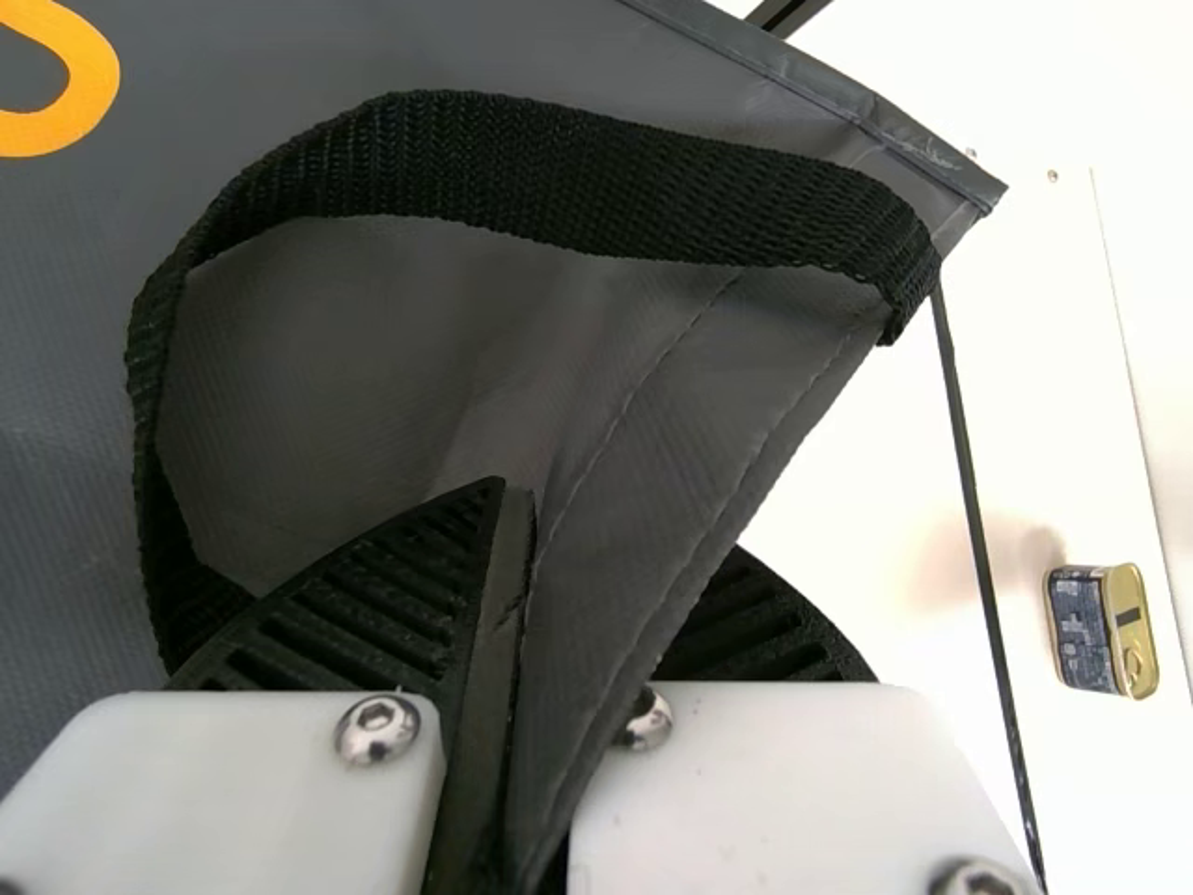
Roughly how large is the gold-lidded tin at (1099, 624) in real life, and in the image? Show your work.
Physical span: about 9.1 cm
Edges: (1090, 567), (1111, 692)
Span in pixels = sqrt((1111 - 1090)^2 + (692 - 567)^2) = 127 px
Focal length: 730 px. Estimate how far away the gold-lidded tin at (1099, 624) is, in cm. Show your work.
Depth = focal length * physical span / span in pixels = 730 * 9.1 / 127 = 52.3 cm
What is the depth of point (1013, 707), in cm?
52.2
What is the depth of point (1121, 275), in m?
0.703
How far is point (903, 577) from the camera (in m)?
0.479
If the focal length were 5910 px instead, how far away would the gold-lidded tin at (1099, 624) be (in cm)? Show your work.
Depth = focal length * physical span / span in pixels = 5910 * 9.1 / 127 = 423.5 cm
